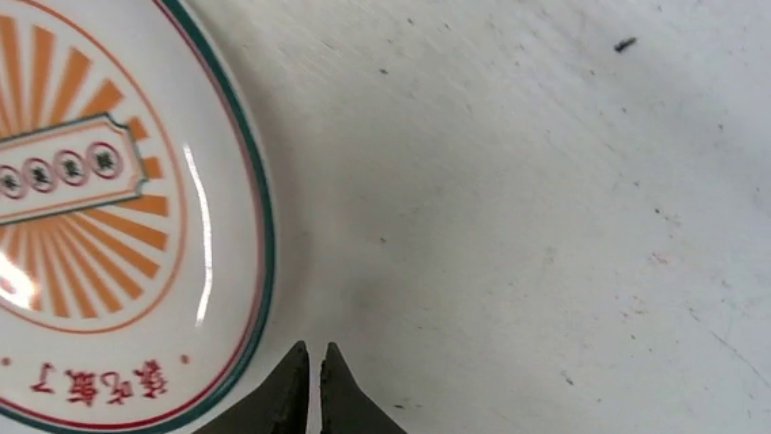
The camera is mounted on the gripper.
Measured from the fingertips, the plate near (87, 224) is 3.7 in away.
